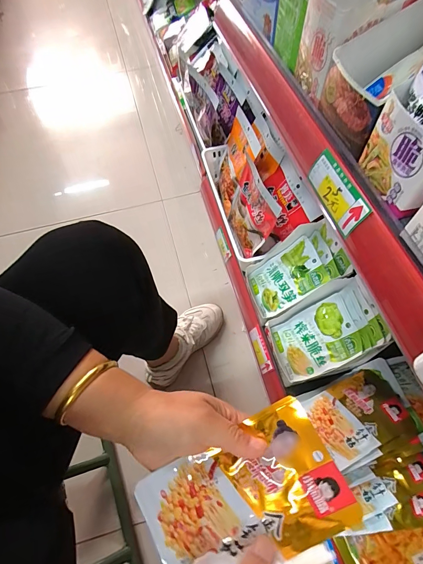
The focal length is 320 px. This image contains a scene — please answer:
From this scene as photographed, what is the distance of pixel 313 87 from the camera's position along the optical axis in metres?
0.346

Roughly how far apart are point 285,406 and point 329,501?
74mm

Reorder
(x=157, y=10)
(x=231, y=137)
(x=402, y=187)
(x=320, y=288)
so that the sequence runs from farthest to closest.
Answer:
(x=157, y=10), (x=231, y=137), (x=320, y=288), (x=402, y=187)

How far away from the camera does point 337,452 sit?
0.462m

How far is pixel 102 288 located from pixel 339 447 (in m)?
0.409

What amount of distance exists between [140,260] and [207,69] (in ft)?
2.499

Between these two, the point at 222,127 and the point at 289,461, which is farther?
the point at 222,127

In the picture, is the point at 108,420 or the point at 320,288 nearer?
the point at 108,420

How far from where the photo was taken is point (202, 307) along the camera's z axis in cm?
80.7

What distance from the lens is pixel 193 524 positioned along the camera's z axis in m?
0.260

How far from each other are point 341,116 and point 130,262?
11.64 inches

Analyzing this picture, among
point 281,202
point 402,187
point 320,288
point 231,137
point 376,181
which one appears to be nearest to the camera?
point 402,187

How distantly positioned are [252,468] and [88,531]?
551 mm

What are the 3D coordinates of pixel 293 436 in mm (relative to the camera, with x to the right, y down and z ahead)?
(67, 126, 262)

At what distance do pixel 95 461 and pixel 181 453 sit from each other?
482 millimetres

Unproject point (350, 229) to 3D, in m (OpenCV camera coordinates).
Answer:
(0.128, -0.048, 0.297)

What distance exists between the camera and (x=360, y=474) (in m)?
0.464

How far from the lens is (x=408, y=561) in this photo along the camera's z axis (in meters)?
0.436

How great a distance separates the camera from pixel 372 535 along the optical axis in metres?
0.445

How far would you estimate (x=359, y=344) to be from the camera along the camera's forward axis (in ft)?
1.633

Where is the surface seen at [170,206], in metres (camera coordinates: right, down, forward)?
(-0.136, -0.252, 1.075)

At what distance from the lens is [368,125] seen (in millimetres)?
272
